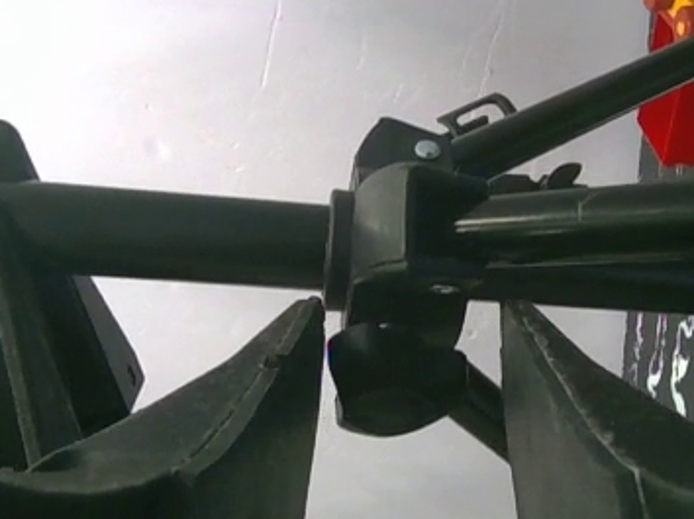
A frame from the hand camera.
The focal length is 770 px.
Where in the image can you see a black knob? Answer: [402, 378]
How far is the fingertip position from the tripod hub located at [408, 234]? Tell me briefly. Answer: The fingertips are 0.021 meters from the tripod hub located at [408, 234].
